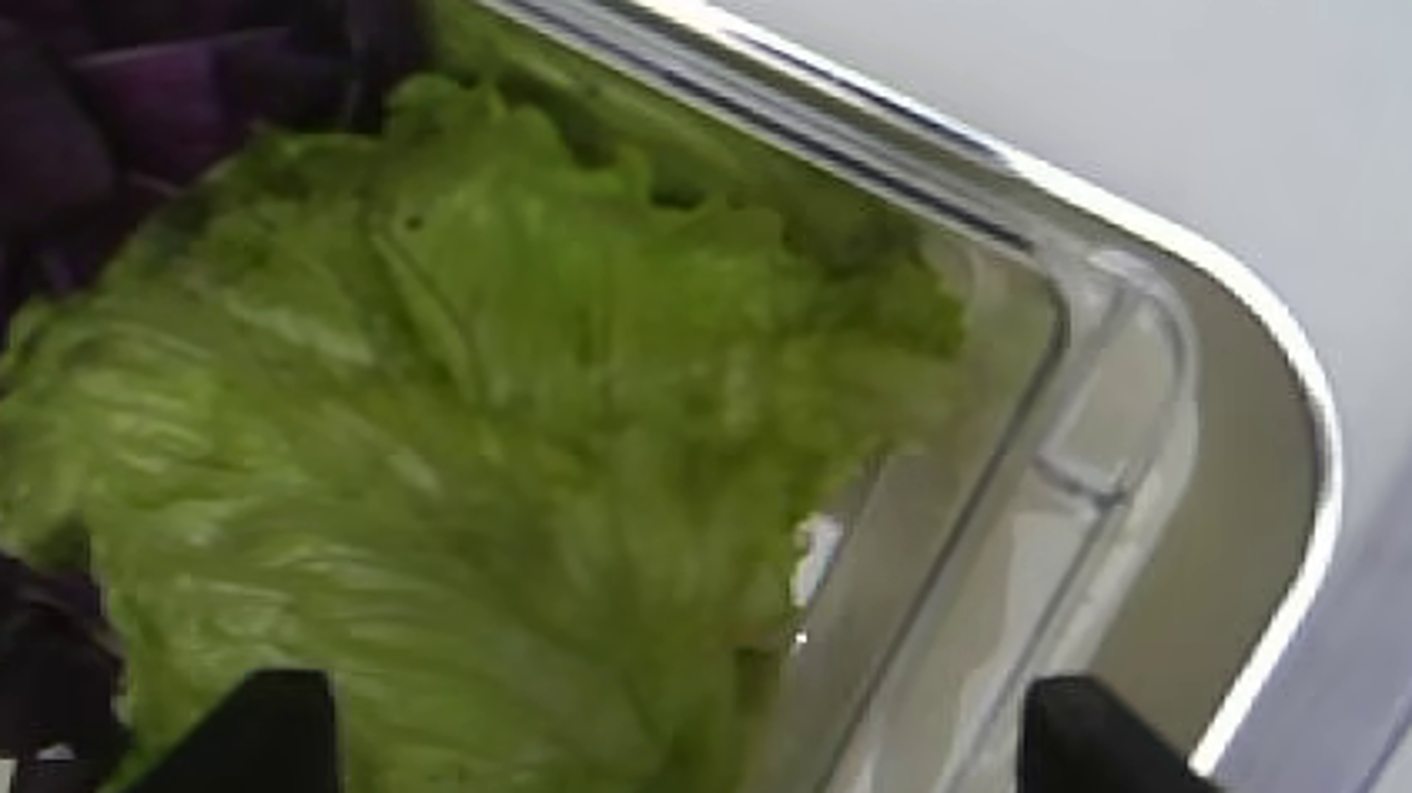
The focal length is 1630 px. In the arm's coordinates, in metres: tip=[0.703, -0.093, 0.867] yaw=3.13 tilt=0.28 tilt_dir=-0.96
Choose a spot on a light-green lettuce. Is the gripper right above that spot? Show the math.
Light-green lettuce: at (476, 506)
Spot straight below the gripper: (754, 514)
Error right in the picture ≈ -0.029 m
Error up in the picture ≈ 0.001 m
Picture right, in the arm's axes = (cos(yaw), sin(yaw)) = (cos(3.13), sin(3.13)) = (-1.000, 0.012)
Picture up, in the arm's axes = (-sin(yaw), cos(yaw)) = (-0.012, -1.000)
Move = error right × picture right + error up × picture up = -0.029 × (-1.000, 0.012) + 0.001 × (-0.012, -1.000) = (0.029, -0.001) m
Target = tip + move = (0.703, -0.093) + (0.029, -0.001) = (0.732, -0.094) m
Length of the move = √(0.029² + (-0.001)²) = 0.029 m
Lined up (within 0.02 m)? 0.029 ≥ 0.02, so no
